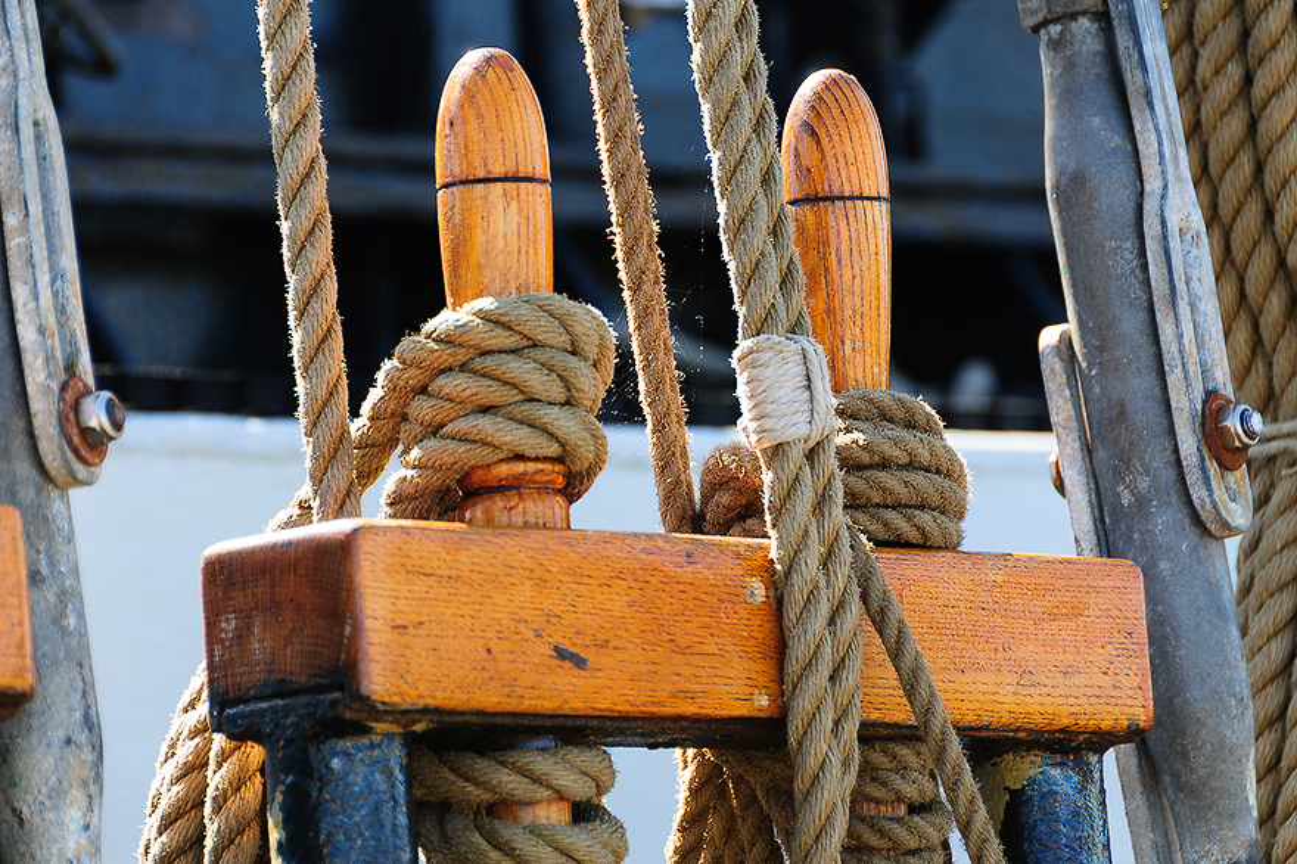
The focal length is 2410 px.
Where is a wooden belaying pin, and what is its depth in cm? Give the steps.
Pixel: (501, 267)
Endpoints: (484, 49), (537, 821)
Size in the image = √((537 - 484)² + (821 - 49)²) = 774 px
Real size ≈ 31.6 cm
Distance = focal length · real size / size in the image = 2410 · 31.6 / 774 = 98.4 cm
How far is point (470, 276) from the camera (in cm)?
98.7
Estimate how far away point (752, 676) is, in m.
0.97
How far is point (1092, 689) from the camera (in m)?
1.04
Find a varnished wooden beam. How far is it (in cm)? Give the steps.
Pixel: (653, 631)
Endpoints: (204, 609), (1147, 661)
Size in the image = √((1147 - 204)² + (661 - 609)²) = 944 px
Real size ≈ 36.5 cm
Distance = focal length · real size / size in the image = 2410 · 36.5 / 944 = 93.2 cm
